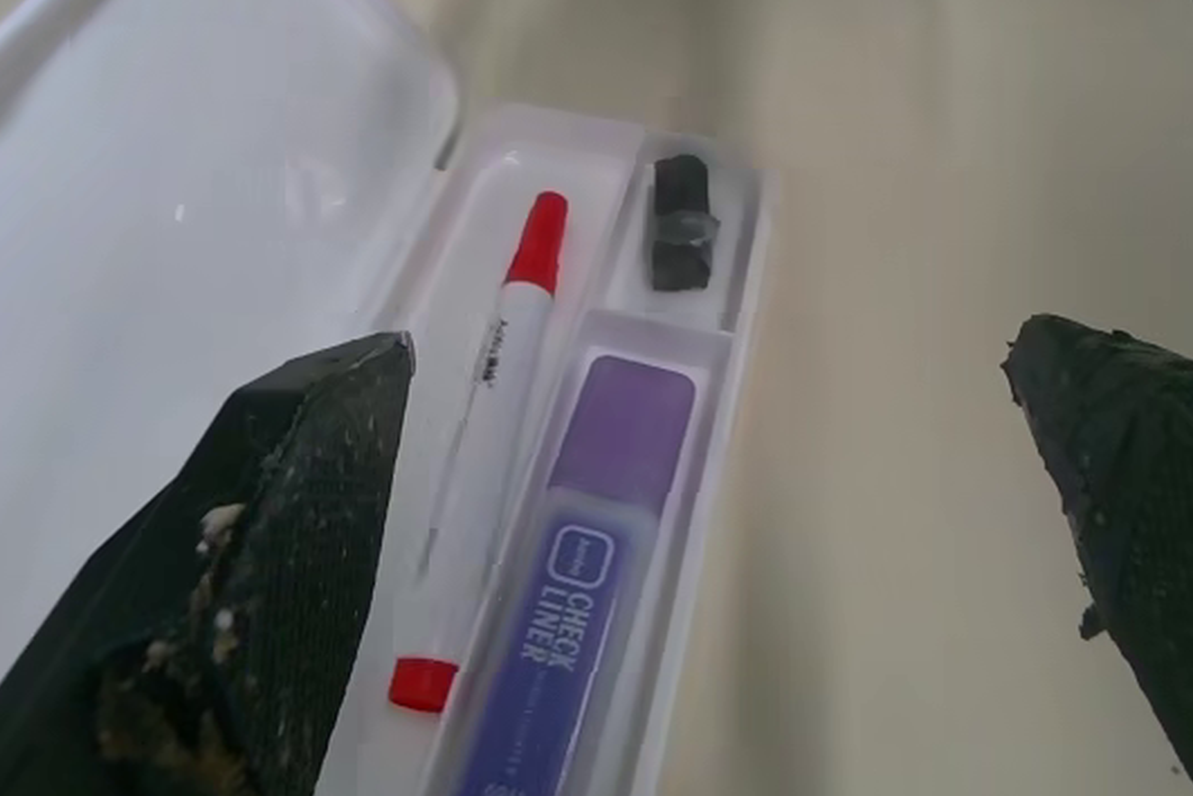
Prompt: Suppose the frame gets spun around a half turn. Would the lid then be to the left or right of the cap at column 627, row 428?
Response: Right

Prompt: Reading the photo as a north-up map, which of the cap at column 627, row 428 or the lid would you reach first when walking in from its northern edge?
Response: The lid

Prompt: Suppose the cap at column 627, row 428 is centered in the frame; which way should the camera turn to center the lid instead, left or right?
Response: Left

